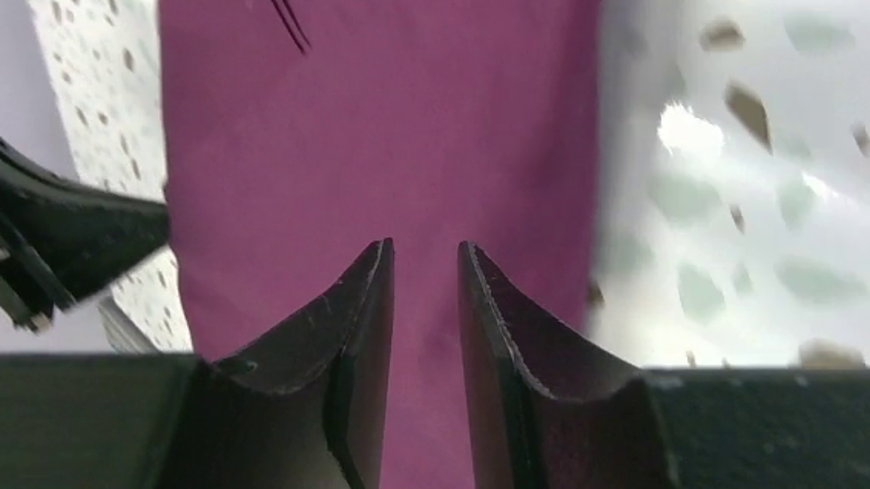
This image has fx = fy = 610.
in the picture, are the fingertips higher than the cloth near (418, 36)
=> no
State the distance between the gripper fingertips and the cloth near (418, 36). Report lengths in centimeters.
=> 10.4
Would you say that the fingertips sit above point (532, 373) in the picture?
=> yes
